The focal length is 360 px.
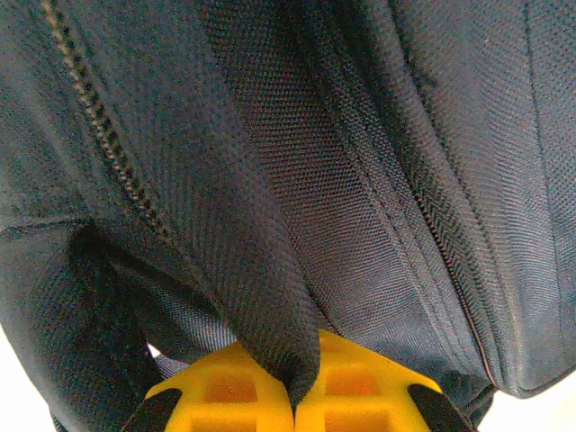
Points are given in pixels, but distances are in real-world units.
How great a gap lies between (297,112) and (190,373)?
59 mm

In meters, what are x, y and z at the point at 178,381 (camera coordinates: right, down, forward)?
(-0.021, 0.031, 0.066)

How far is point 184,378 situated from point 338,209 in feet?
0.170

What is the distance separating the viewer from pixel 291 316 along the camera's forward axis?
6.9cm

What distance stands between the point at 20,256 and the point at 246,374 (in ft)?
0.169

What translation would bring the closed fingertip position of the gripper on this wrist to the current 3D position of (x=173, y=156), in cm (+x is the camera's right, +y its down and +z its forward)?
(-2.1, -4.5, -3.4)

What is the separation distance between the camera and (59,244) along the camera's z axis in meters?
0.071

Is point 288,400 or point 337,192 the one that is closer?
point 288,400

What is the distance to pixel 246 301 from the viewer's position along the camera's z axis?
69 millimetres

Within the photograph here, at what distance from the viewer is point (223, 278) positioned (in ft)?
0.220

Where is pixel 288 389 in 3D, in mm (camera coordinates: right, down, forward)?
(0, 32, 65)

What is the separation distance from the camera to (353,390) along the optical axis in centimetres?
7.1

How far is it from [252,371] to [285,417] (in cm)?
1.5

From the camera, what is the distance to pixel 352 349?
0.251 feet

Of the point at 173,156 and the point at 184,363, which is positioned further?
the point at 184,363

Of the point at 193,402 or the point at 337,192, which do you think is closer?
the point at 193,402

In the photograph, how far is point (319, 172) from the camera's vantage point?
0.085 metres

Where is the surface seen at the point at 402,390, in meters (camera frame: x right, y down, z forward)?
(0.020, 0.030, 0.061)

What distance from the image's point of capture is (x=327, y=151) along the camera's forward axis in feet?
0.276

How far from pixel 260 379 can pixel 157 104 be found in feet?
0.174

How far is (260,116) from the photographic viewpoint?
7.6cm

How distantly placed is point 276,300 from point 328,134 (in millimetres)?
40

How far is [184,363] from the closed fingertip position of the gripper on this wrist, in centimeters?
3.2
